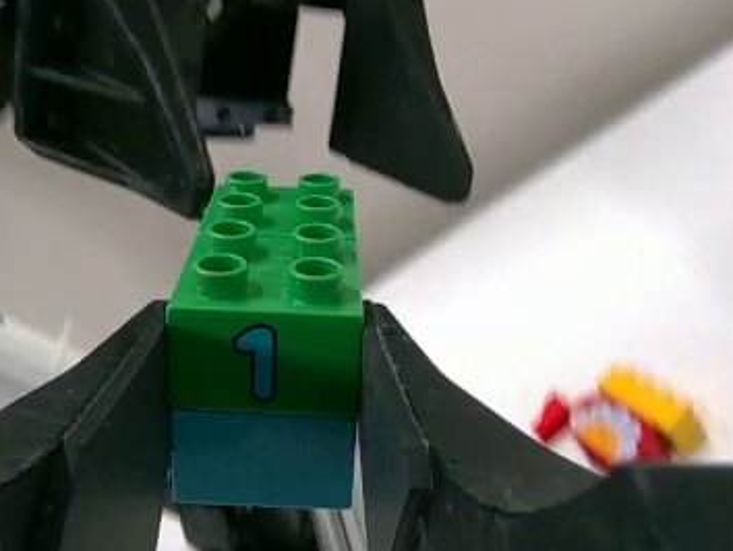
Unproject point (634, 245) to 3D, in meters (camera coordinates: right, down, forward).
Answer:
(0.218, -0.026, 0.685)

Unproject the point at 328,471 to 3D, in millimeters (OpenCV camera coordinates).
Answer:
(-7, 33, 138)

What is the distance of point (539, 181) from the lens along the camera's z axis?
31.96 inches

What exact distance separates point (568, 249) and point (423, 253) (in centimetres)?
16.5

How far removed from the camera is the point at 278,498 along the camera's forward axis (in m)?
0.141

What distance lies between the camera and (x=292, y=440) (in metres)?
0.136

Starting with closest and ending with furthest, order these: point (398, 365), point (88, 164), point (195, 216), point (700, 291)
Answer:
point (398, 365) → point (195, 216) → point (88, 164) → point (700, 291)

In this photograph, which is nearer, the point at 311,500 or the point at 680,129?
the point at 311,500

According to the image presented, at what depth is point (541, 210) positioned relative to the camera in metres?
0.782

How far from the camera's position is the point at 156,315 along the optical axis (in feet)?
0.439

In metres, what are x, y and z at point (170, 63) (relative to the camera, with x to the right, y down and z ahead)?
(-0.051, -0.055, 0.206)

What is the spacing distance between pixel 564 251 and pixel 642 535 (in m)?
0.710

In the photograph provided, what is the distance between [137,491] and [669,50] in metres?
0.853

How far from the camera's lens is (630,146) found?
77.7 centimetres

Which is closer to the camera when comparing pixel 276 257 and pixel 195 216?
pixel 276 257

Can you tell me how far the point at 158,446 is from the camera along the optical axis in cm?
12.5

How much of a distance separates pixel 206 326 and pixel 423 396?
45 millimetres

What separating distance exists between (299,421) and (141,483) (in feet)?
0.100

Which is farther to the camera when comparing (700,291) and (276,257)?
(700,291)

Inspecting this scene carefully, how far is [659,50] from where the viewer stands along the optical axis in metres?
0.843

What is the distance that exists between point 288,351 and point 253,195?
4.7 cm

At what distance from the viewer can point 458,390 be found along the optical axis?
0.103 m

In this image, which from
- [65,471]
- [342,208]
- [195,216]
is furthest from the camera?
[195,216]
